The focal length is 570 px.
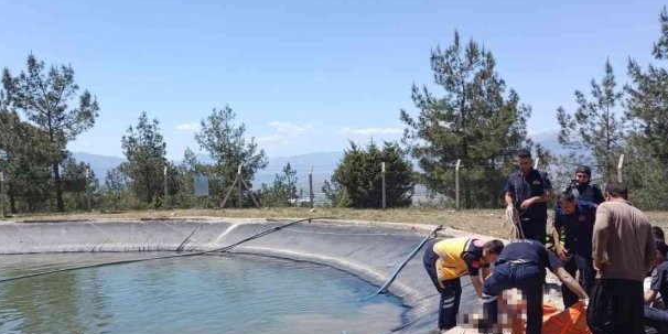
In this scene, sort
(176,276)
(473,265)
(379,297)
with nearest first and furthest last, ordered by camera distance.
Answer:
(473,265), (379,297), (176,276)

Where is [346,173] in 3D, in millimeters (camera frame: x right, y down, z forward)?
(496, 273, 22611)

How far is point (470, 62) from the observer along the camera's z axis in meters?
22.8

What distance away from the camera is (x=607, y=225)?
459 centimetres

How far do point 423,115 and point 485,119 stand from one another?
95.4 inches

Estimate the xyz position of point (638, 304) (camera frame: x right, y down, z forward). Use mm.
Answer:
(2458, 1114, 4609)

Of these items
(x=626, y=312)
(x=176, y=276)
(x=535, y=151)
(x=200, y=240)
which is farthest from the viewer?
(x=535, y=151)

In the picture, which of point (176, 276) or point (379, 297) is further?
point (176, 276)

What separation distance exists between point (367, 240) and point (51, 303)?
6.88 m

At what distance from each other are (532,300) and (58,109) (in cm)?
2390

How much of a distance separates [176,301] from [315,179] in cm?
1255

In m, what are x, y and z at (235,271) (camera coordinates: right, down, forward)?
(-2.22, 2.36, 12.70)

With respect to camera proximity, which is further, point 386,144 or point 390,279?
point 386,144

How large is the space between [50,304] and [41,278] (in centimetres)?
304

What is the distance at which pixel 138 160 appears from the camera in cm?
2559

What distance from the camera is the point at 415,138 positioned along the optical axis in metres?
23.3

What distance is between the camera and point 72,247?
17.0 m

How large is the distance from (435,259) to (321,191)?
16171 millimetres

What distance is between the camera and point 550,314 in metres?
5.35

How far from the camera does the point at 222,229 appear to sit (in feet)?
55.2

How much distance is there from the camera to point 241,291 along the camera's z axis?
1051cm

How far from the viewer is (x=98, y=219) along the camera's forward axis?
1832 centimetres

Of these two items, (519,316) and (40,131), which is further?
(40,131)
